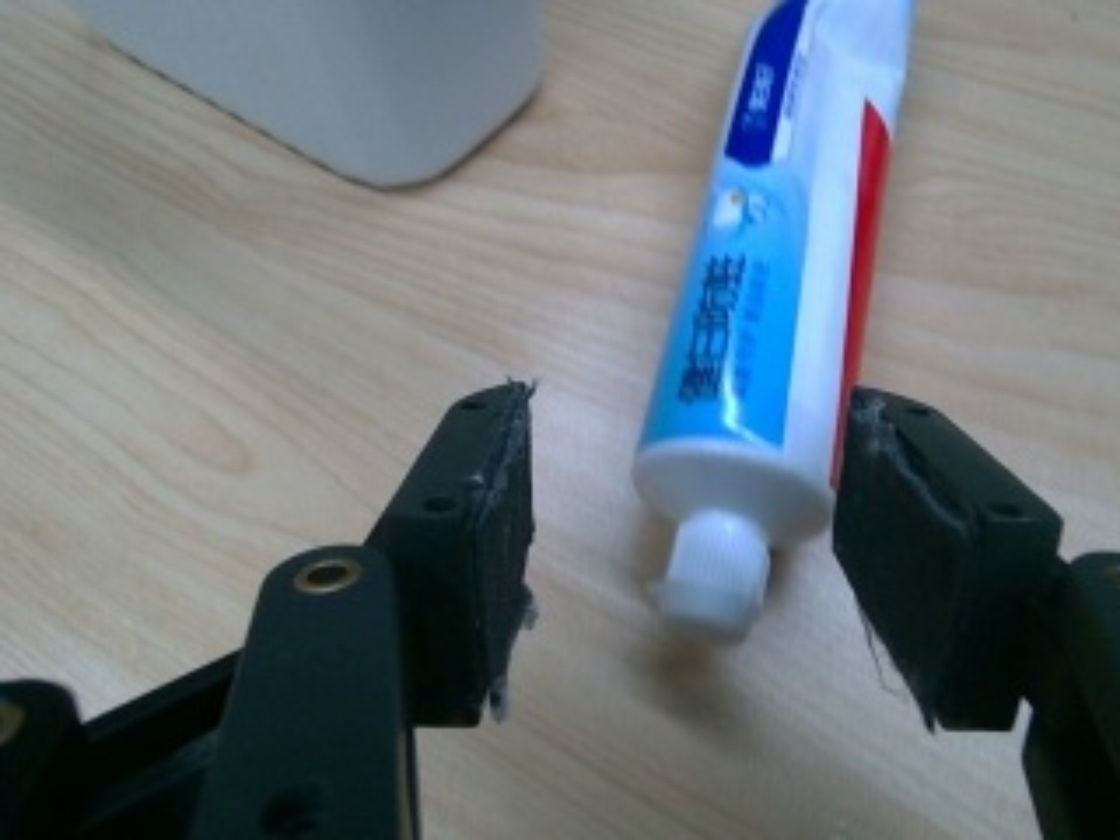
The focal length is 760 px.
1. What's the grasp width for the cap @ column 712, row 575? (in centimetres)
1.7cm.
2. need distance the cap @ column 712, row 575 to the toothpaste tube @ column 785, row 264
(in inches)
2.4in.
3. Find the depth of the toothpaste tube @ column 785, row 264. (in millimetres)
143mm.
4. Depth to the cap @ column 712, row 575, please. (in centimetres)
12.4cm.
